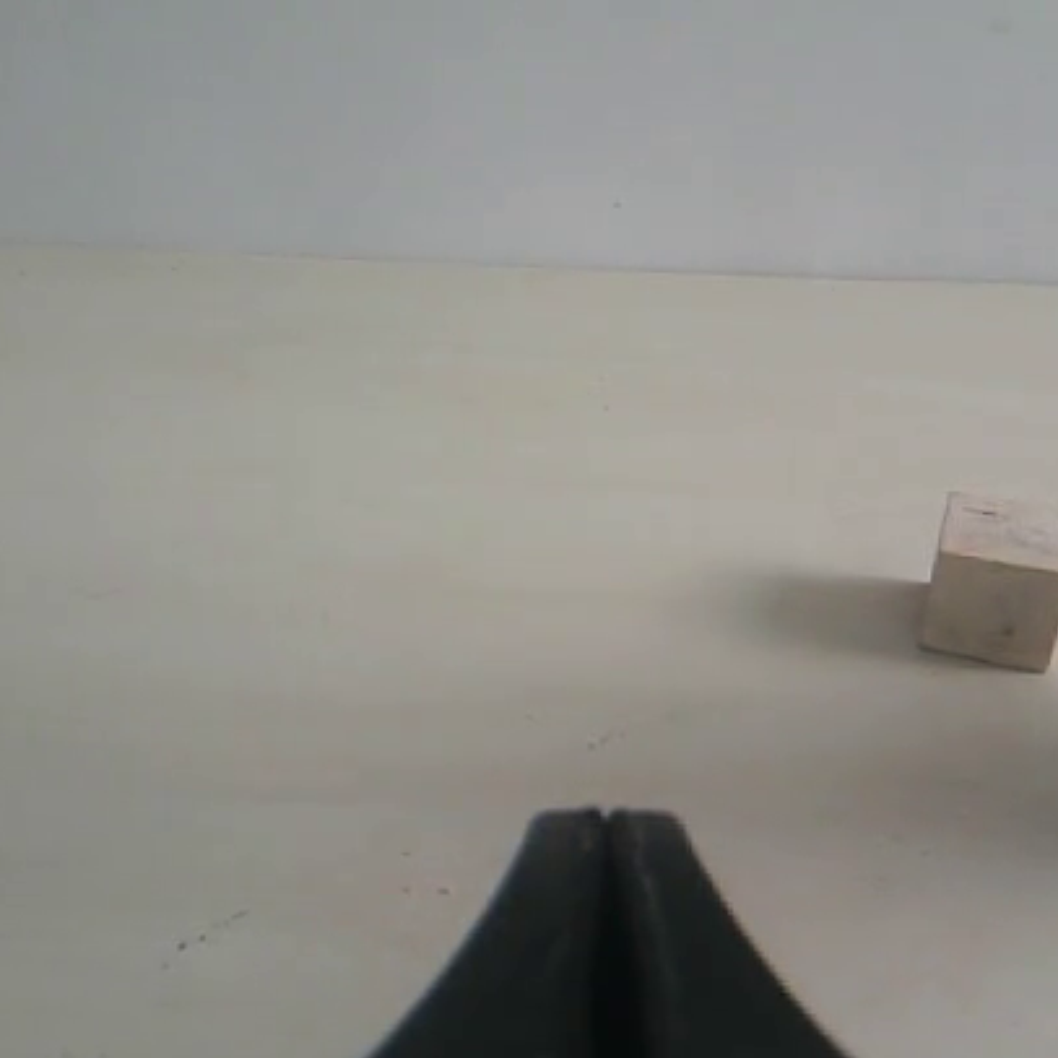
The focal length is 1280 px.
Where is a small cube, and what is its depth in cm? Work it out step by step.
Position in the image: (1004, 565)
Opposite edges: (985, 659), (1018, 501)
Apparent span = sqrt((1018 - 985)**2 + (659 - 501)**2) = 161 px
Physical span ~ 5.2 cm
Distance = focal length * physical span / apparent span = 1280 * 5.2 / 161 = 41.3 cm
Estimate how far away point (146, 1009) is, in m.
0.305
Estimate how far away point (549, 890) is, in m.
0.098
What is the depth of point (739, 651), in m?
0.415
